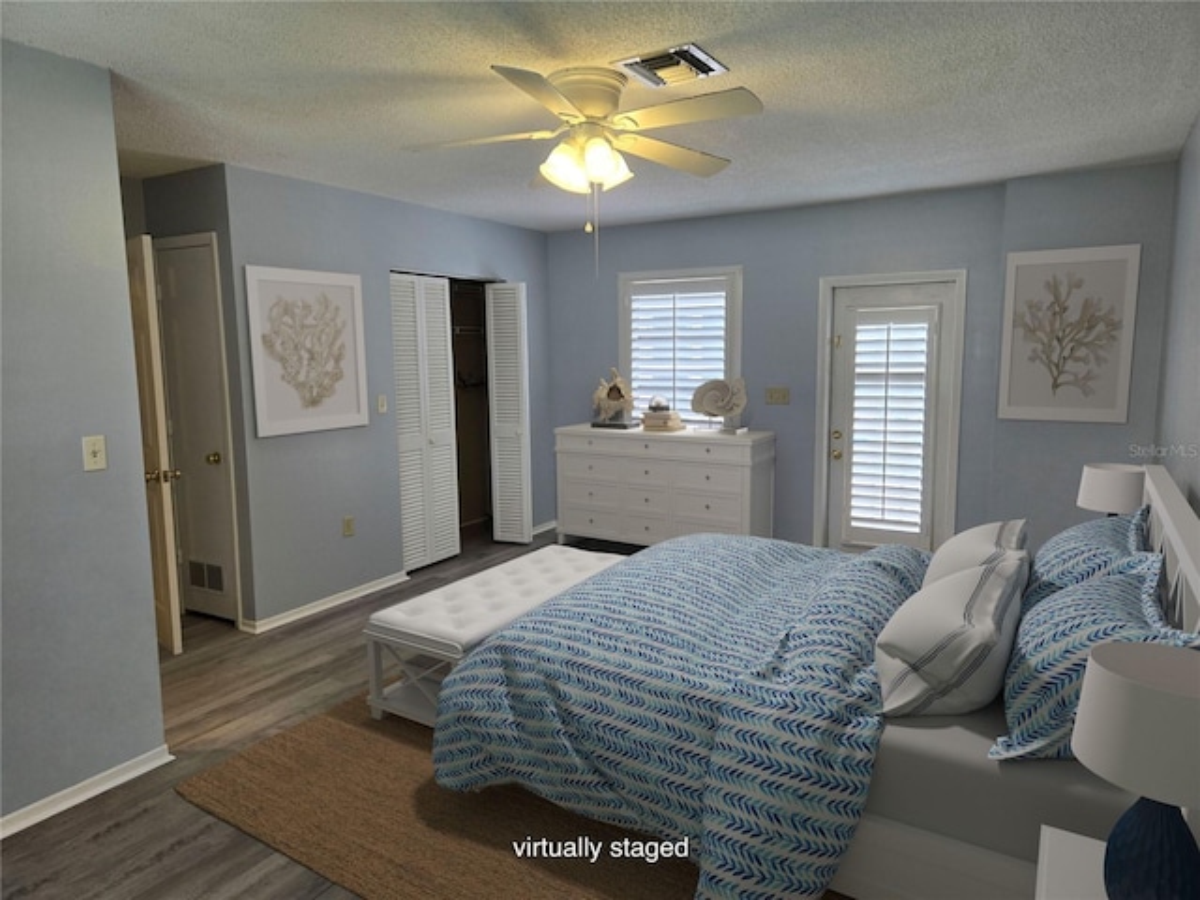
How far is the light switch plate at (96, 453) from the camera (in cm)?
250.1
